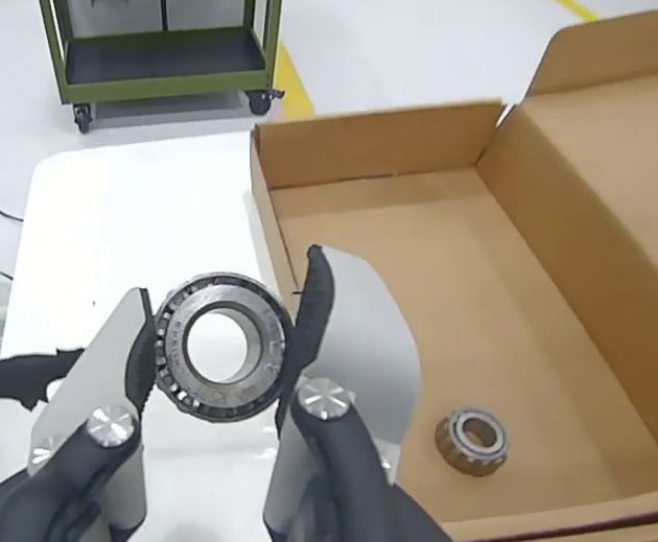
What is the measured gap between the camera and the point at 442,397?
0.338 metres

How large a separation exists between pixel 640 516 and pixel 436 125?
31.2 centimetres

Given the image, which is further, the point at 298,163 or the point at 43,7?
the point at 43,7

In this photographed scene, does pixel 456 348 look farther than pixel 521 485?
Yes

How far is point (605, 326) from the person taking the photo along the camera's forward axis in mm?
373

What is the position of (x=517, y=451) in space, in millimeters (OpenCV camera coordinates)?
(108, 106, 321)

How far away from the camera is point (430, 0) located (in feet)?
7.893

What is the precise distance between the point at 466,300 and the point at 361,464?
0.325 metres

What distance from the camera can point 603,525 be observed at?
0.235 m

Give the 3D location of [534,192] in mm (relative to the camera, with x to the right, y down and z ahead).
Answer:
(153, -60, 432)

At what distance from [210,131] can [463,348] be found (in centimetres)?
139.7

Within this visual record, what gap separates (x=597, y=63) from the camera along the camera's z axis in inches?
17.39

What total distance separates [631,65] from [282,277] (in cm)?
33.0

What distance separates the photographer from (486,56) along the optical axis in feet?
6.843

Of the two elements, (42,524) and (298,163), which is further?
(298,163)

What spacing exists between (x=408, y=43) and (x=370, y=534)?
7.454 feet

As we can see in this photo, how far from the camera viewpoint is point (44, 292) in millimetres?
351

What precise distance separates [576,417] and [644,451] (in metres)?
0.041

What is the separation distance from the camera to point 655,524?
23.9 cm

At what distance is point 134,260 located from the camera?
0.383 meters

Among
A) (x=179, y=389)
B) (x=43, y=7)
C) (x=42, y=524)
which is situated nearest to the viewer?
(x=42, y=524)

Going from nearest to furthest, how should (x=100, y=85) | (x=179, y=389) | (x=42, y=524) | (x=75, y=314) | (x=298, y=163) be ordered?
(x=42, y=524) → (x=179, y=389) → (x=75, y=314) → (x=298, y=163) → (x=100, y=85)

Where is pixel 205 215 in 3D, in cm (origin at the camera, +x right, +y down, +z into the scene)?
(-10.9, -4.9, 42.5)
